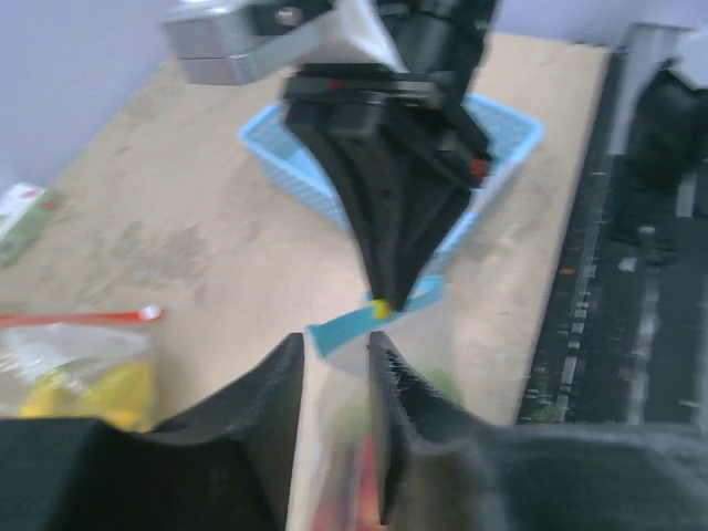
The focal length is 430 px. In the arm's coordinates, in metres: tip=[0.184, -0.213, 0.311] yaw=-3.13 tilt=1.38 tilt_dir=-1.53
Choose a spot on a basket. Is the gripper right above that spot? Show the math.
Basket: pixel (299, 179)
Going straight down, the gripper lands at: (392, 458)
Error right in the image ~ -0.089 m
Error up in the image ~ 0.283 m
Image right, in the arm's axes = (cos(yaw), sin(yaw)) = (cos(-3.13), sin(-3.13)) = (-1.000, -0.012)
Image up, in the arm's axes = (-sin(yaw), cos(yaw)) = (0.012, -1.000)
Move = error right * image right + error up * image up = -0.089 * (-1.000, -0.012) + 0.283 * (0.012, -1.000) = (0.092, -0.282) m
Target = tip + move = (0.184, -0.213) + (0.092, -0.282) = (0.276, -0.495) m
Length of the move = sqrt(0.092**2 + (-0.282)**2) = 0.297 m
Lined up (within 0.02 m)? 0.297 >= 0.02, so no
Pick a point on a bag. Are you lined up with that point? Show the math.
Bag: pixel (68, 365)
Going straight down, the gripper lands at: (392, 458)
Error right in the image ~ -0.263 m
Error up in the image ~ 0.062 m
Image right, in the arm's axes = (cos(yaw), sin(yaw)) = (cos(-3.13), sin(-3.13)) = (-1.000, -0.012)
Image up, in the arm's axes = (-sin(yaw), cos(yaw)) = (0.012, -1.000)
Move = error right * image right + error up * image up = -0.263 * (-1.000, -0.012) + 0.062 * (0.012, -1.000) = (0.264, -0.059) m
Target = tip + move = (0.184, -0.213) + (0.264, -0.059) = (0.448, -0.272) m
Length of the move = sqrt(0.264**2 + (-0.059)**2) = 0.271 m
Lined up (within 0.02 m)? 0.271 >= 0.02, so no
